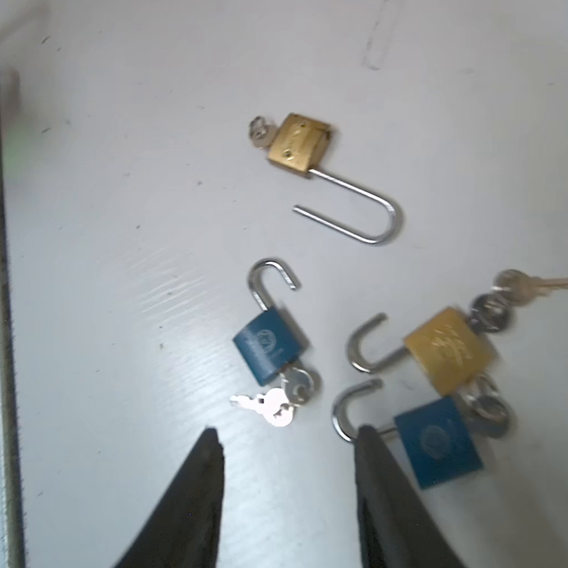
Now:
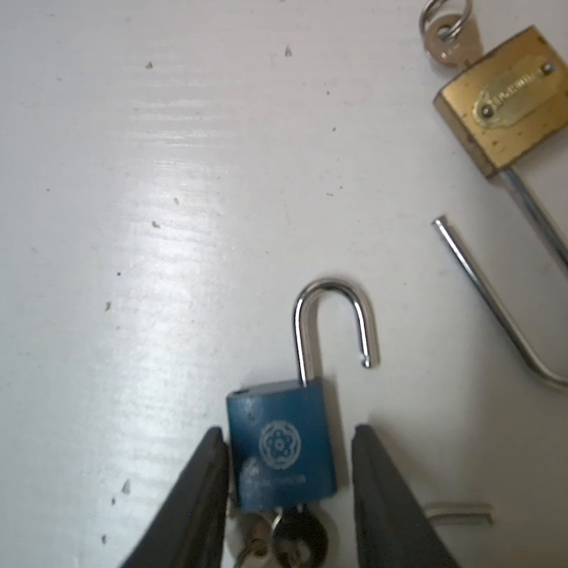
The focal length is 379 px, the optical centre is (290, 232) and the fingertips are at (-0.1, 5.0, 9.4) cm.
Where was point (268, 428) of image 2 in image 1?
[255, 337]
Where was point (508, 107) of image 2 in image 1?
[294, 146]
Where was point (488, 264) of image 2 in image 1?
[326, 211]
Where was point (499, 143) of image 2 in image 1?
[299, 162]
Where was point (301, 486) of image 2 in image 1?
[283, 353]
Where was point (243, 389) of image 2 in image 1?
[239, 332]
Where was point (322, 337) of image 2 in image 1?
[268, 289]
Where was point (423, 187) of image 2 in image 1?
[283, 199]
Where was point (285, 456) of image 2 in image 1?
[269, 344]
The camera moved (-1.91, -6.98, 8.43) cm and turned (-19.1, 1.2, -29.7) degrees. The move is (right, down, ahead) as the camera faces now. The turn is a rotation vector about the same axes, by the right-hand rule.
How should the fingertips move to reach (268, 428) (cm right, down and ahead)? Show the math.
Match in image 1: (255, 337)
Lens distortion: small
Corrected for the turn = (255, 337) rotated by (19.1, -1.2, 29.7) degrees = (234, 181)
Shift in y = 181 - 428 = -247 px
Pixels from centre = 181 - 232 = -51 px
Depth = (focal length * move down - pixels from centre * move ahead) / shift = (379 * (-6.98) - (-51) * 8.43) / (-247) = (-2645.42 - (-429.93)) / (-247) = -2215.49 / (-247) = 9.0 cm
Right of the camera: about -0.5 cm
Down from the camera: about 4.4 cm
Offset = (right, down, depth) - fingertips = (-0.5, 4.4, 9.0) - (-0.1, 5.0, 9.4) = (-0.4, -0.6, -0.4) cm
Between the fingers? yes
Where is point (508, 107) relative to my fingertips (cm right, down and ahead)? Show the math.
Match in image 1: (294, 146)
Lens distortion: small
Corrected for the turn = (294, 146) rotated by (19.1, -1.2, 29.7) degrees = (370, 17)
Shift in x = 370 - 508 = -138 px
Pixels from centre = 370 - 290 = 80 px
Depth = (focal length * move right - pixels from centre * move ahead) / shift = (379 * (-1.91) - 80 * 8.43) / (-138) = (-723.89 - 674.4) / (-138) = -1398.29 / (-138) = 10.1 cm
Right of the camera: about 5.8 cm
Down from the camera: about -3.1 cm
Offset = (right, down, depth) - fingertips = (5.8, -3.1, 10.1) - (-0.1, 5.0, 9.4) = (5.9, -8.1, 0.7) cm
Between the fingers? no
